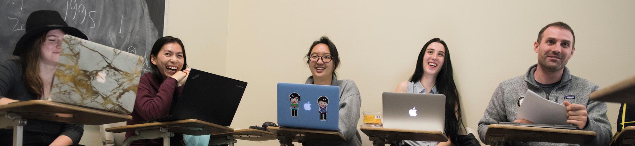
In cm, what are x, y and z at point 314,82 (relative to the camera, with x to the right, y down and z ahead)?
(-2, 7, 356)

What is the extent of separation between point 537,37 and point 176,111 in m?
2.78

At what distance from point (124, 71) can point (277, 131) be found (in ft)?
3.04

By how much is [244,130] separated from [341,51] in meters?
1.62

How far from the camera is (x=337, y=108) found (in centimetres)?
265

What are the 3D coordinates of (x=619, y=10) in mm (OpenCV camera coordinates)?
(2241, -461, 3676)

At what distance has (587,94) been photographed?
116 inches

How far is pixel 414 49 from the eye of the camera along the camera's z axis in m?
4.16

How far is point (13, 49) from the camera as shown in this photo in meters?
2.62

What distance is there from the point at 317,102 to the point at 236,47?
2231 millimetres

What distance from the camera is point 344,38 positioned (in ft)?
14.4

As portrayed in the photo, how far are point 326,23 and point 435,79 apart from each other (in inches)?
45.0

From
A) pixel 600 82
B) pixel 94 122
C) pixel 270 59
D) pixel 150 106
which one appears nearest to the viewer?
pixel 94 122

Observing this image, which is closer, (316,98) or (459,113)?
(316,98)

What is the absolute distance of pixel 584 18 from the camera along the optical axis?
3.74 meters

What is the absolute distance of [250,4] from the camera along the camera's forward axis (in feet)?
15.5

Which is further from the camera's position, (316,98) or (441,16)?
(441,16)

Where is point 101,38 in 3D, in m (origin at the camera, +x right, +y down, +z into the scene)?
(-1.38, -0.22, 3.17)

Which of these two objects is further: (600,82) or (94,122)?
(600,82)

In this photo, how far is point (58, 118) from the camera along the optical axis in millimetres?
2100

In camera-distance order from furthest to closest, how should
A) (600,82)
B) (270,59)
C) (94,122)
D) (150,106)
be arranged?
(270,59) → (600,82) → (150,106) → (94,122)

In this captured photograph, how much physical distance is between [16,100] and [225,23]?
104 inches

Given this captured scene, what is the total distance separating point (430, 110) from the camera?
2.66m
